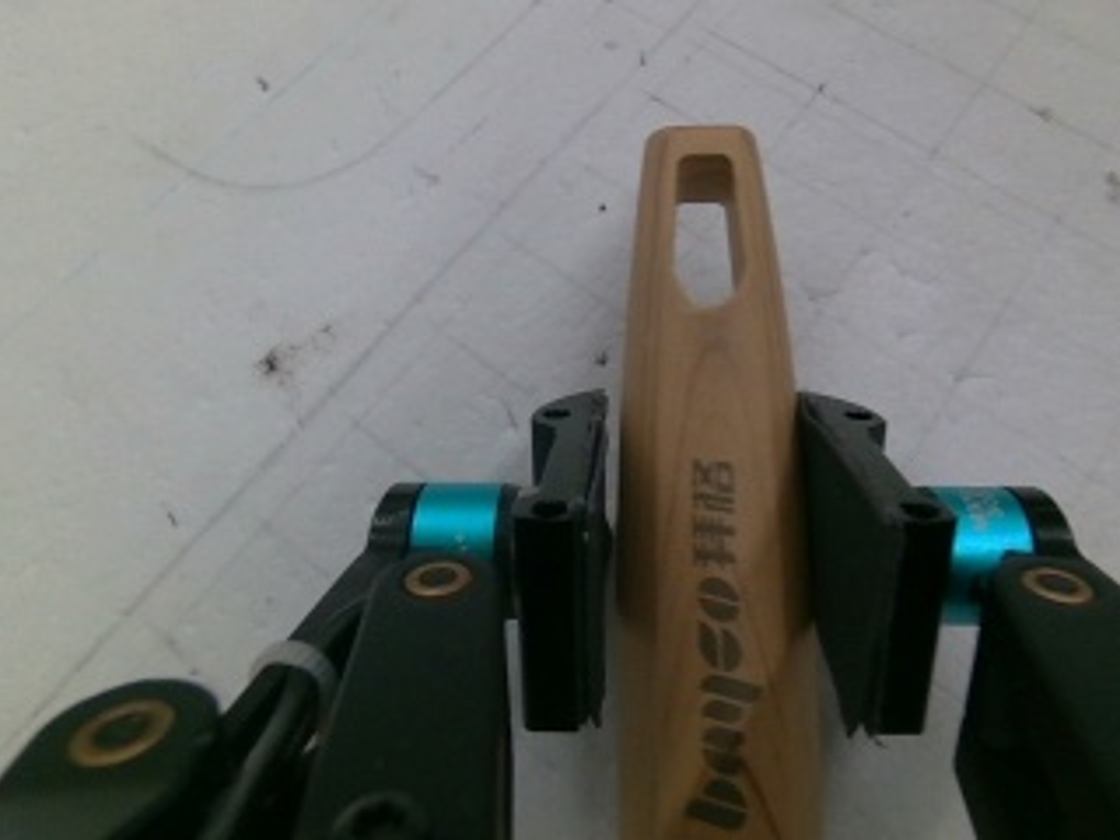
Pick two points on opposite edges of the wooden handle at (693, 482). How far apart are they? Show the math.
True size ≈ 1.9 cm
Edge pixels: (621, 482), (799, 482)
Size in pixels = 799 - 621 = 178 px
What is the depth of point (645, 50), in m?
0.144
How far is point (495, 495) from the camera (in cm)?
7.9
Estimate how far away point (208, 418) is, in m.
0.119
